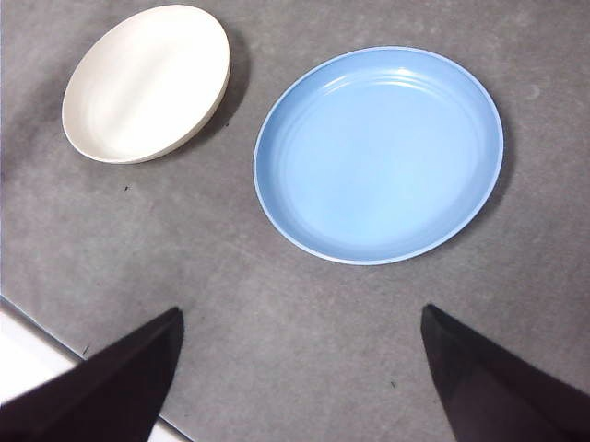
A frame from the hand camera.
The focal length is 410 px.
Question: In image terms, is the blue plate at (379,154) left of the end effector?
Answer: no

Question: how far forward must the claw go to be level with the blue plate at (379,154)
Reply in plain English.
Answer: Around 24.9 centimeters forward.

